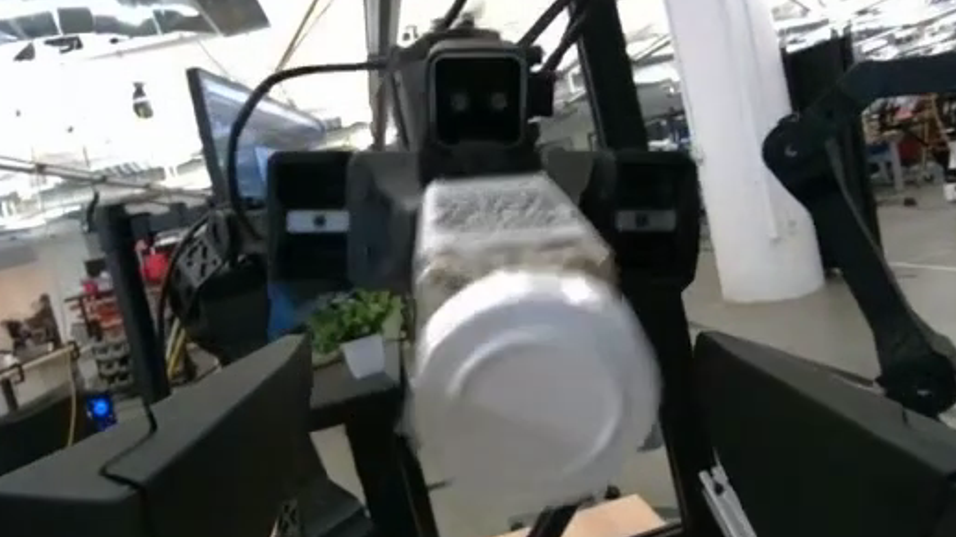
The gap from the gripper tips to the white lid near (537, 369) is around 1.0 centimetres.
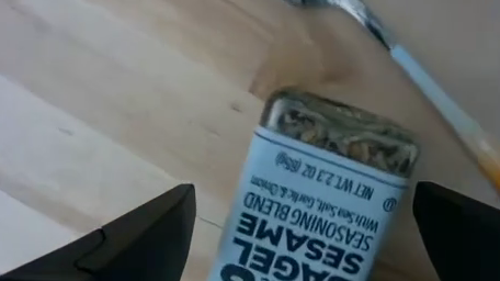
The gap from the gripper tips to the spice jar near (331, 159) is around 2.4 centimetres.
